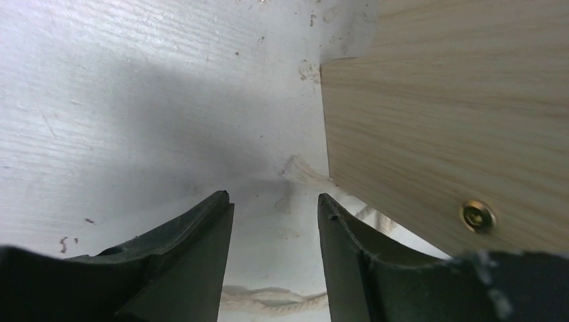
1. what is distance of the point at (x=373, y=164) to the camera
Measure in inches. No need to be exact.
Around 6 inches
2. Estimate how far from the lens the point at (x=266, y=210) is. Measure in inches. No need to be exact.
Around 7 inches
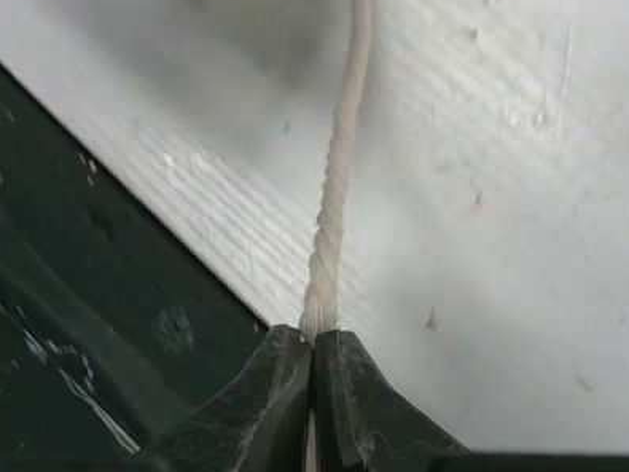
3. what is distance of the point at (x=225, y=322) to the camera
Measure in inches. No need to be exact.
Around 9 inches
4. Estimate how far from the lens the point at (x=179, y=200) is. Measure in inches. No need to be exact.
Around 9 inches
